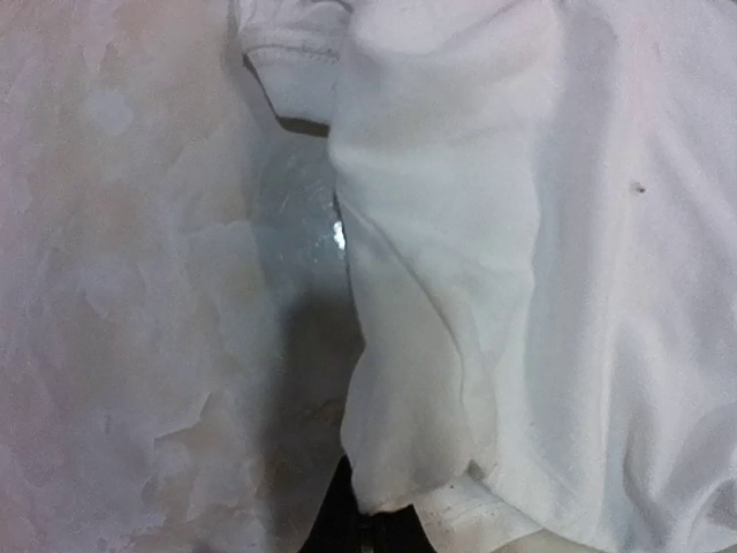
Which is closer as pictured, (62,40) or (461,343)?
(461,343)

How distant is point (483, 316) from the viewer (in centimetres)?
8.9

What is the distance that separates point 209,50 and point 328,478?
0.14 metres

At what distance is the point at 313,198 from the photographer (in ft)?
0.34

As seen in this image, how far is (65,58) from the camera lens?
0.344ft

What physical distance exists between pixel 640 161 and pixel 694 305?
50mm

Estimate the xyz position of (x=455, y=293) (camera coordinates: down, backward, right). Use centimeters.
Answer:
(0.5, -8.7, 2.0)

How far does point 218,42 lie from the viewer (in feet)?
0.35

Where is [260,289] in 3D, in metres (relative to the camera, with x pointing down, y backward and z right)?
(0.005, -0.102, -0.028)

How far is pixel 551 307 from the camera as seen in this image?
0.09m

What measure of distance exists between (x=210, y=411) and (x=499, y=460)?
8.0 cm

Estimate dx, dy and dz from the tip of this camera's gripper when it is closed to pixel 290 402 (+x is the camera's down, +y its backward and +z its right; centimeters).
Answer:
(-1.7, -0.8, -2.1)

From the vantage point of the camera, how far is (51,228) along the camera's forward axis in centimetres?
10.1

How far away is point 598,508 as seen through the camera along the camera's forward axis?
0.301 ft

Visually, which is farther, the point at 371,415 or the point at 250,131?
the point at 250,131

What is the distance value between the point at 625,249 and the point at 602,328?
25 mm

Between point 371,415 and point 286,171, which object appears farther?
point 286,171

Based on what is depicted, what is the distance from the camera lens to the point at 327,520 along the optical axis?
0.217 feet

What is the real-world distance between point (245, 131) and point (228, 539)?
0.12 m

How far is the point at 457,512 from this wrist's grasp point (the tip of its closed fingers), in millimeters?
29

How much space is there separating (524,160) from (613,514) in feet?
0.37

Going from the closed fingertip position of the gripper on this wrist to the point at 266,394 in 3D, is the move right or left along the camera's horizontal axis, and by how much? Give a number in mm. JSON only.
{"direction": "left", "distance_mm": 27}

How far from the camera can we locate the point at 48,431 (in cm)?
9.6

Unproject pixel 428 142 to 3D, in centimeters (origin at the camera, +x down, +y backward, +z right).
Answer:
(-2.9, -8.6, 1.4)

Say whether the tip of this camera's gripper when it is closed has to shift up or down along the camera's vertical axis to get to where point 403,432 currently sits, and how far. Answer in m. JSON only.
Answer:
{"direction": "up", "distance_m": 0.017}
